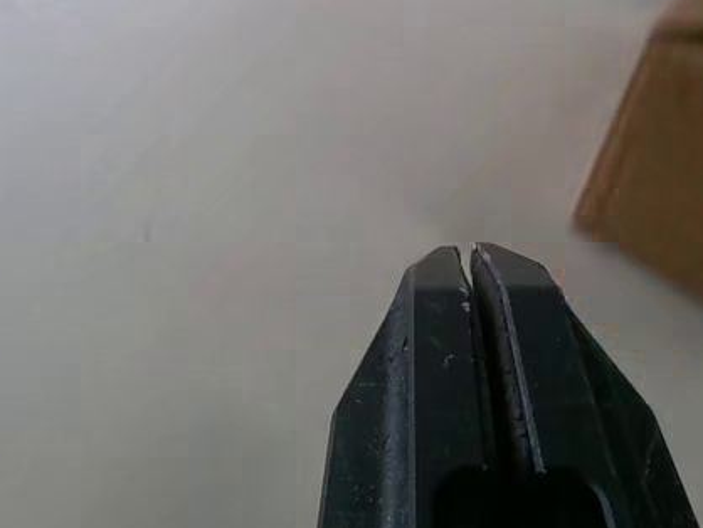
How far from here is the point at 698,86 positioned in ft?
0.422

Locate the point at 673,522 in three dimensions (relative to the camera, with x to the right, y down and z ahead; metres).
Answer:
(0.028, 0.022, 0.056)

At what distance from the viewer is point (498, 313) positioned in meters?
0.072

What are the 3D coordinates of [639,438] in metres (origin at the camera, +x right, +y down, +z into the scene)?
(0.027, 0.016, 0.061)

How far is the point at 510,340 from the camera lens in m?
0.068

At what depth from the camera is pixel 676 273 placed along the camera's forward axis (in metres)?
0.170

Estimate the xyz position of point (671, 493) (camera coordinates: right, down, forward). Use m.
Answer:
(0.028, 0.020, 0.058)

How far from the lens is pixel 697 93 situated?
5.12 inches

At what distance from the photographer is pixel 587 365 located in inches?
2.58

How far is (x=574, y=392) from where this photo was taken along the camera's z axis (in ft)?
0.205

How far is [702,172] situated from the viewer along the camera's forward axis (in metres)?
0.142

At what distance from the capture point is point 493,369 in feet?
0.225
